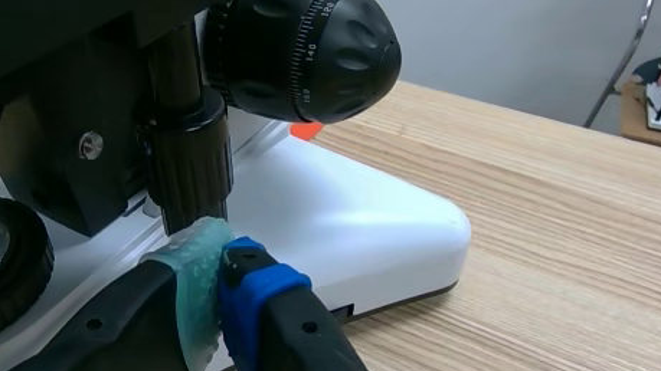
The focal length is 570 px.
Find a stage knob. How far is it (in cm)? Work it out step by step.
Location: (187, 151)
Endpoints: (147, 131), (226, 125)
Apparent size = √((226 − 147)² + (131 − 125)²) = 79 px
True size ≈ 2.3 cm
Distance = focal length × true size ÷ apparent size = 570 × 2.3 ÷ 79 = 16.6 cm
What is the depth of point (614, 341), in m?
0.256
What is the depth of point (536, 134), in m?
0.376
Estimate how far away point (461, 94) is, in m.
1.258
